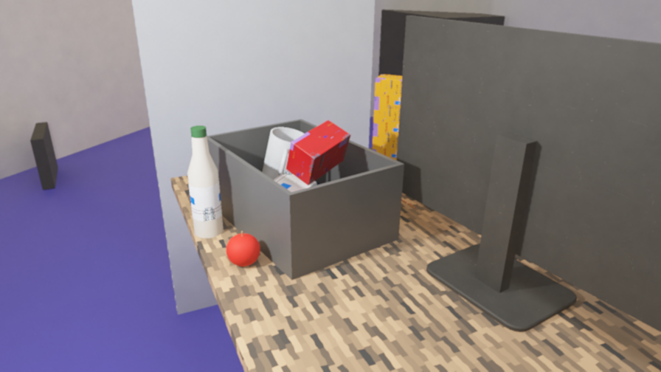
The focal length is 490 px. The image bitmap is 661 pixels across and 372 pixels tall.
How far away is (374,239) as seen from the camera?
97.5 cm

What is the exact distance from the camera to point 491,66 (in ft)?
2.562

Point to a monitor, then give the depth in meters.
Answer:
(537, 164), 0.749 meters

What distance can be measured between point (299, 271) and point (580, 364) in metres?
0.467

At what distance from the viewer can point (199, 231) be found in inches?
39.94

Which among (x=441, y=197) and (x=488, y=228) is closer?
(x=488, y=228)

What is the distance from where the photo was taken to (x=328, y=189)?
2.819 ft

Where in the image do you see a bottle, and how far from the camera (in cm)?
(204, 187), 97.3 cm

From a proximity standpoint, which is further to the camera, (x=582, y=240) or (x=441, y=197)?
(x=441, y=197)

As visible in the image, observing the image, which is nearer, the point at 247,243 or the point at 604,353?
the point at 604,353

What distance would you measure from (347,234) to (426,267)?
161 millimetres

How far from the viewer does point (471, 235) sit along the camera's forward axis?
1.037 metres

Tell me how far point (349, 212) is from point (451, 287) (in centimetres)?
22.7

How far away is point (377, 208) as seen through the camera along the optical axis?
3.114 feet

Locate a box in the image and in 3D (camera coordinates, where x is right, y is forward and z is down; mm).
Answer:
(317,151), at (-25, 944, -67)

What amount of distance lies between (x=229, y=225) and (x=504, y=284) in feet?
1.895

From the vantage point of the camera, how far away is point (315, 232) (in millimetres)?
875

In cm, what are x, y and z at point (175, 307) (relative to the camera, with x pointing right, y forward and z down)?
(-60.2, 189.4, 47.3)

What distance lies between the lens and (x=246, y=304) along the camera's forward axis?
0.817 meters

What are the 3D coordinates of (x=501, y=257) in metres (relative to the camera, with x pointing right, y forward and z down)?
(0.286, 0.815, 0.119)
